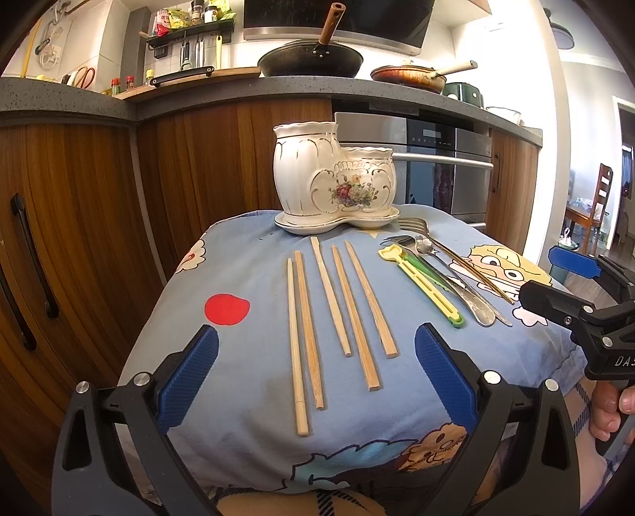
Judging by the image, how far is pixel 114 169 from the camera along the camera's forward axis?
33.5 centimetres

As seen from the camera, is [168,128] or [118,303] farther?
[168,128]

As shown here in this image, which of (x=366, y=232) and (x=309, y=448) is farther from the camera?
(x=366, y=232)

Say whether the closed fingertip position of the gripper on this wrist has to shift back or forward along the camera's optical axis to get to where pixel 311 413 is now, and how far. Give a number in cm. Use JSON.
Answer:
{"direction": "back", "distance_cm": 2.3}

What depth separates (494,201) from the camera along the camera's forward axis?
721 millimetres

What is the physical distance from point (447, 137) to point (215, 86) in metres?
0.632

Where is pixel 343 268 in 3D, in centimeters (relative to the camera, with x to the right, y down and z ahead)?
(3.0, 0.8, 24.5)

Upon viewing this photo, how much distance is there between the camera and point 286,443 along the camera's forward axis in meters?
0.092

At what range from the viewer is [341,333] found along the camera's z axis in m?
0.159

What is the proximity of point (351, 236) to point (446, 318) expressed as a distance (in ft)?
0.605

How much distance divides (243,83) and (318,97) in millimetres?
172

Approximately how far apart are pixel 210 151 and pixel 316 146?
1.058 ft

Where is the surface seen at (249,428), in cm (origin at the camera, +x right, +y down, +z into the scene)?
(-3.3, 8.4, 9.9)

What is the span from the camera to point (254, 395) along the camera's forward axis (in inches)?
4.65

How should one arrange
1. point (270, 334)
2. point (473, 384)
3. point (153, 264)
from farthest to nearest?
point (153, 264) > point (270, 334) > point (473, 384)

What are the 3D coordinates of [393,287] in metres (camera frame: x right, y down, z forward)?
(0.070, 0.024, 0.208)

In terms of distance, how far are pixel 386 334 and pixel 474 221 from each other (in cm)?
80.9

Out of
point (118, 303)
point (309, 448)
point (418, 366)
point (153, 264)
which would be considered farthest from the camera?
point (153, 264)

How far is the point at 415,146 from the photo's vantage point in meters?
0.572

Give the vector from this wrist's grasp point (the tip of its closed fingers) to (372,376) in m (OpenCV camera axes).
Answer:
(0.033, 0.030, -0.006)

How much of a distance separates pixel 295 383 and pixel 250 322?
0.219 feet

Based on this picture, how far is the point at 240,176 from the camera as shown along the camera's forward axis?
0.509m

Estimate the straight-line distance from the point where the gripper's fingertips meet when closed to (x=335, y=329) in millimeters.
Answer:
41

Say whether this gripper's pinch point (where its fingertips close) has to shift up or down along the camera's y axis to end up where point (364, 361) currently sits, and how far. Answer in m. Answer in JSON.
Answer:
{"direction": "down", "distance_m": 0.025}

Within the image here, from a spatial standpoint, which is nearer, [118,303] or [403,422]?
[403,422]

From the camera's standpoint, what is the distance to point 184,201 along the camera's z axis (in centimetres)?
49.7

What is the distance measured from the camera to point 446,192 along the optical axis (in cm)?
65.8
